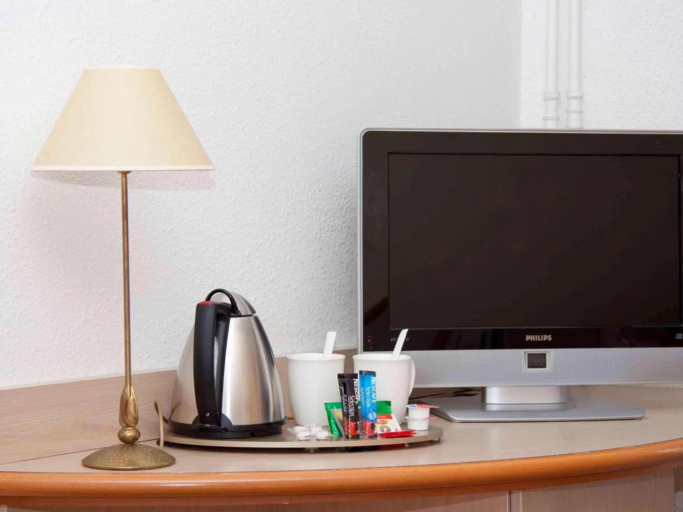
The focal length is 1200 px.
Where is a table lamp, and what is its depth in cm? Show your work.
Pixel: (124, 145)
Opposite edges: (121, 66), (130, 467)
Span in the image = √((130 - 121)² + (467 - 66)²) = 401 px
Actual span ≈ 51.4 cm
Distance from the camera = focal length × actual span / span in the image = 1200 × 51.4 / 401 = 153.8 cm
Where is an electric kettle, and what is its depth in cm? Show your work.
Pixel: (227, 375)
Opposite edges: (226, 291), (227, 438)
Span in the image = √((227 - 226)² + (438 - 291)²) = 147 px
Actual span ≈ 20.7 cm
Distance from the camera = focal length × actual span / span in the image = 1200 × 20.7 / 147 = 169.0 cm
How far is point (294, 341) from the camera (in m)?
2.04
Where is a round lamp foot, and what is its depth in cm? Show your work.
Pixel: (128, 458)
Opposite edges: (82, 459), (174, 457)
Span in the image = √((174 - 82)² + (459 - 457)²) = 92 px
Actual span ≈ 11.8 cm
Distance from the camera = focal length × actual span / span in the image = 1200 × 11.8 / 92 = 153.9 cm
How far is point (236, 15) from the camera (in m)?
1.95
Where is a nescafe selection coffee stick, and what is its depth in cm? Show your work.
Pixel: (350, 404)
Opposite edges: (347, 373), (352, 438)
Span in the image = √((352 - 347)² + (438 - 373)²) = 65 px
Actual span ≈ 9.3 cm
Distance from the camera = focal length × actual span / span in the image = 1200 × 9.3 / 65 = 171.7 cm
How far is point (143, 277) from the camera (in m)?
1.82
